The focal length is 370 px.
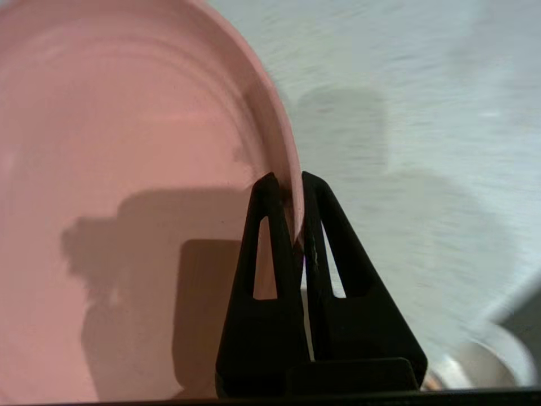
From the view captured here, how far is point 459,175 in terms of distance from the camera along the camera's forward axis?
0.19 metres

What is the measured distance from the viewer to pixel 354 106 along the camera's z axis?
0.656 feet

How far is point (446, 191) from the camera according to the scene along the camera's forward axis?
19.0cm

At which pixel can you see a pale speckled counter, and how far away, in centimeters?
(436, 113), 19.7 centimeters

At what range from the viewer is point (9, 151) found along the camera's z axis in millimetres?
183

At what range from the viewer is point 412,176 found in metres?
0.19

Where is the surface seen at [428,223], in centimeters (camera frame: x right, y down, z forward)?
(8.0, 1.0, 18.8)

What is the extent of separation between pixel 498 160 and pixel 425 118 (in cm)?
4.2

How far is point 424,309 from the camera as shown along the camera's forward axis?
18.1 centimetres

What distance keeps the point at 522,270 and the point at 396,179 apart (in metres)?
0.07

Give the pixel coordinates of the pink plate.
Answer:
(70,186)

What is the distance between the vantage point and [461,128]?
0.638 feet

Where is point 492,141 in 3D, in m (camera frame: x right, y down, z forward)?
(0.115, -0.032, 0.193)

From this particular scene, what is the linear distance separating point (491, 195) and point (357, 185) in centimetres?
6.7

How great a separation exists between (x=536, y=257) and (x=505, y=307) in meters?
0.03

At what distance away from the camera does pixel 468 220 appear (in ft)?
0.61
